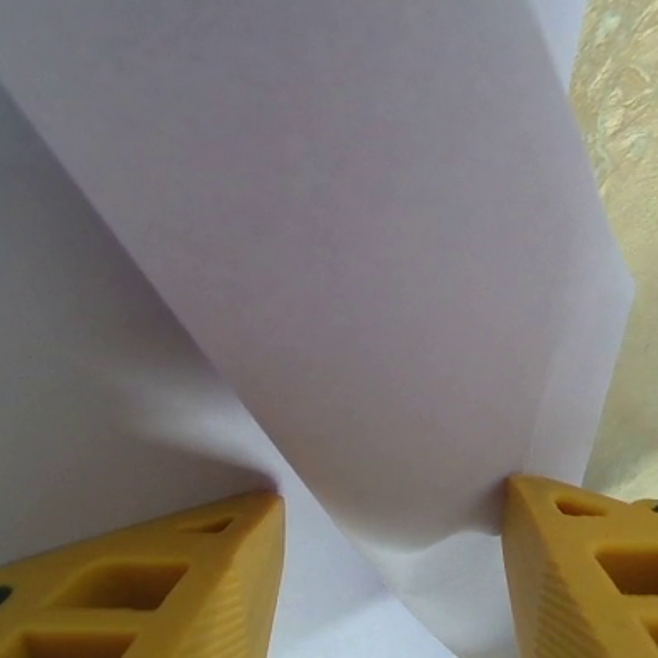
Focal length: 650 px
Up or down in image to aim the gripper at the paper at 289,77 = Up.
the paper at 289,77 offset left or right of the jaws = 0.9 centimetres left.
